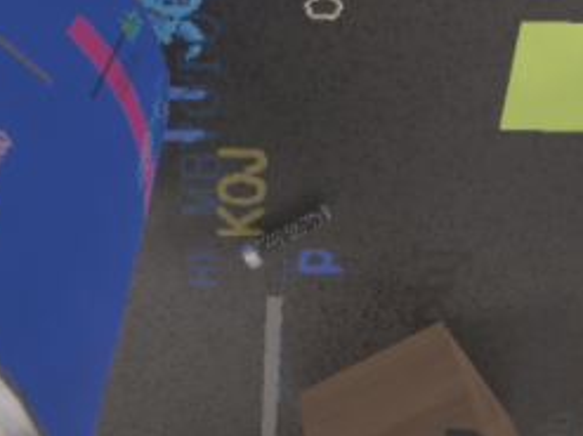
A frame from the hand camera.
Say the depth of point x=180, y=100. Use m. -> approximately 0.156 m
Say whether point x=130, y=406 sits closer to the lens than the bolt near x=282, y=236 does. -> no
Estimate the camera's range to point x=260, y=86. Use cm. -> approximately 15.5 cm
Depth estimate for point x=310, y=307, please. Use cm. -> approximately 18.8 cm
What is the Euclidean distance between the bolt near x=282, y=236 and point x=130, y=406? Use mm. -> approximately 73 mm
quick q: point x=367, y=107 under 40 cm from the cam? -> yes
